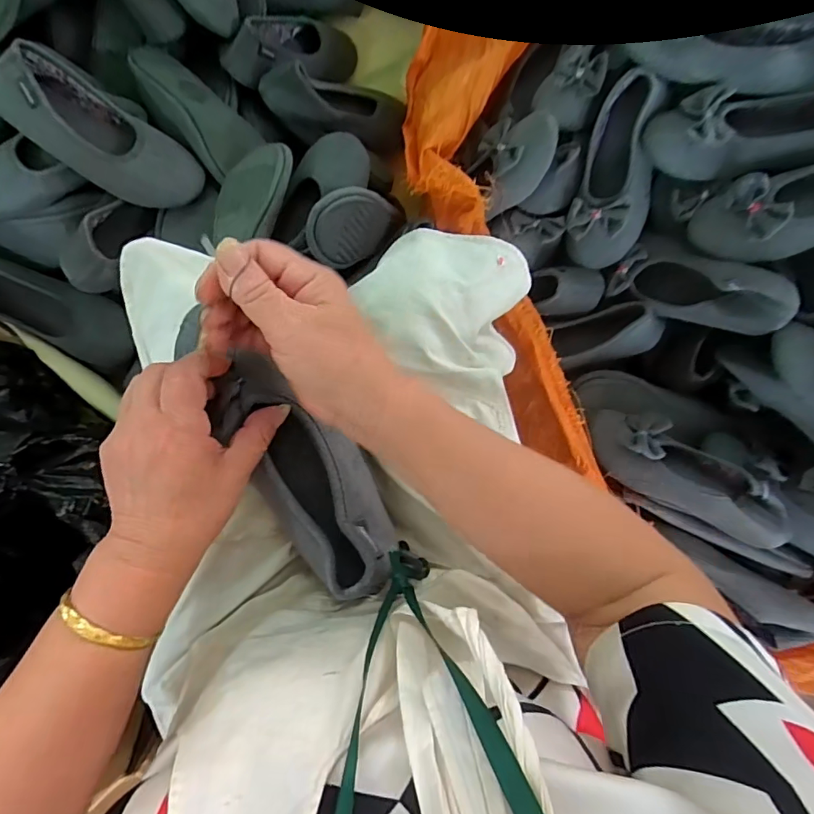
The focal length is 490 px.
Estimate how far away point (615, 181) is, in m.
0.61
